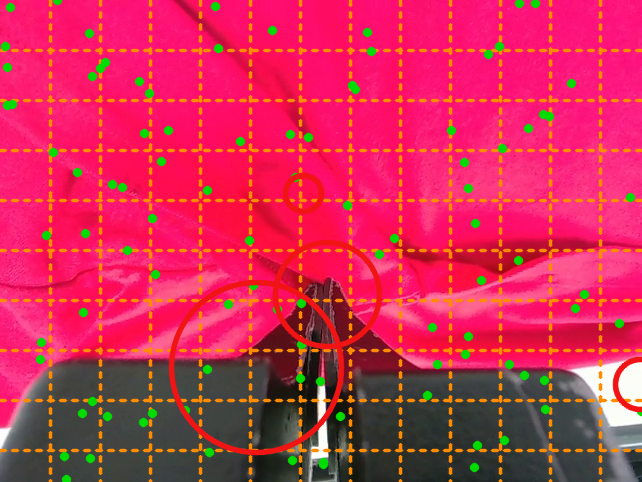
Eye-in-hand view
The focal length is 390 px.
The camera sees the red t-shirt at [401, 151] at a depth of 6 in.
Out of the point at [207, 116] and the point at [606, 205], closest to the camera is the point at [207, 116].
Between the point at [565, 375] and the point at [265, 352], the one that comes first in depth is the point at [565, 375].
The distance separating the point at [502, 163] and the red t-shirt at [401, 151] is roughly 2 in.
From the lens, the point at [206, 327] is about 7 in away.
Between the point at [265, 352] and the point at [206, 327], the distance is 5 in.
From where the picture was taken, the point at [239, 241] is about 6 in away.
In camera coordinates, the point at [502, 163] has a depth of 7 in.
